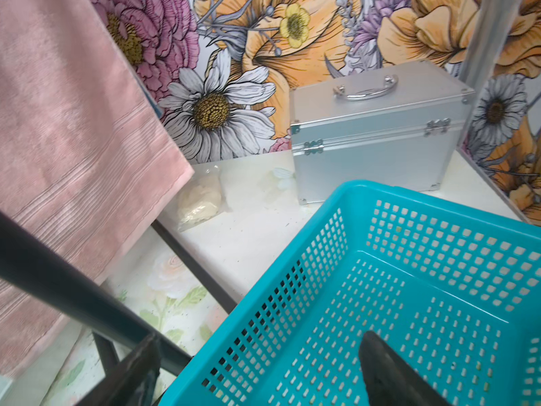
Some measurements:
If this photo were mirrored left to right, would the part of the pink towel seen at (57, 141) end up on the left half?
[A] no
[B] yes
[A]
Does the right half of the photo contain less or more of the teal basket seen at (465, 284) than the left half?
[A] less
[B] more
[B]
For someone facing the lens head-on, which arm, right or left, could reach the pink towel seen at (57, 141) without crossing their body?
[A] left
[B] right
[B]
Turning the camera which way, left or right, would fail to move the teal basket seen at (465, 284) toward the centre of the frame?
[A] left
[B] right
[A]
